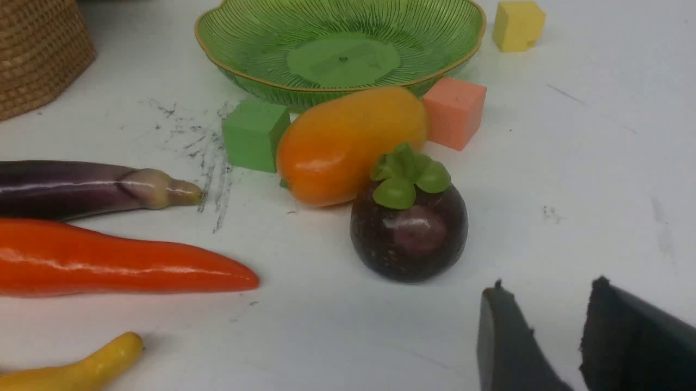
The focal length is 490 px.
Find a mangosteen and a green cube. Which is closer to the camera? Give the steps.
Mangosteen: pixel (409, 221), depth: about 23.8 cm
Green cube: pixel (257, 124), depth: about 32.8 cm
Compare the depths: 23.8 < 32.8
Answer: mangosteen
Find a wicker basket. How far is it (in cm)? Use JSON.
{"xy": [47, 48], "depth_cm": 40.5}
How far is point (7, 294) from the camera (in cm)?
25.7
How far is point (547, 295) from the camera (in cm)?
26.6
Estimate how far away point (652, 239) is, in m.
0.293
